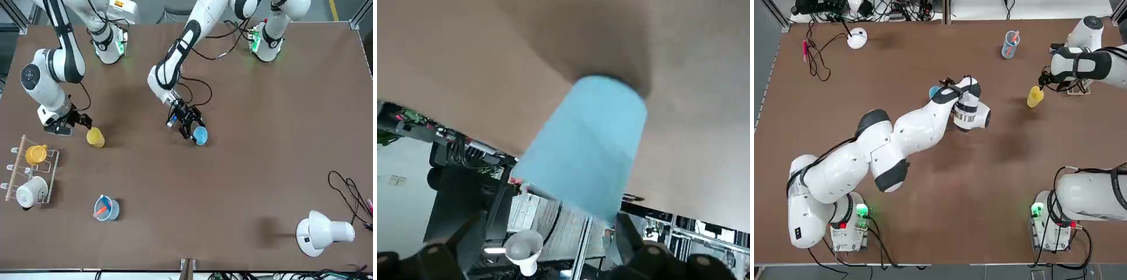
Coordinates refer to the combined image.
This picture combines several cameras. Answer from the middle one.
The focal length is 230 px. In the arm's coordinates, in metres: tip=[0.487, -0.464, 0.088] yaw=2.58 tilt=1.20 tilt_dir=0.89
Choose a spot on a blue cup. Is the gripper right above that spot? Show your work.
Blue cup: pixel (586, 140)
Going straight down, the gripper lands at: (591, 90)
Error right in the picture ≈ 0.008 m (as if seen from straight overhead; perspective puts the point's pixel left of the landing spot)
Error up in the picture ≈ 0.039 m (as if seen from straight overhead; perspective puts the point's pixel below the landing spot)
Picture right, in the arm's axes = (cos(yaw), sin(yaw)) = (cos(2.58), sin(2.58)) = (-0.846, 0.533)
Picture up, in the arm's axes = (-sin(yaw), cos(yaw)) = (-0.533, -0.846)
Move = error right · picture right + error up · picture up = 0.008 · (-0.846, 0.533) + 0.039 · (-0.533, -0.846) = (-0.028, -0.029) m
Target = tip + move = (0.487, -0.464) + (-0.028, -0.029) = (0.459, -0.493) m
Length of the move = √((-0.028)² + (-0.029)²) = 0.040 m
Lined up (within 0.02 m)? 0.040 ≥ 0.02, so no
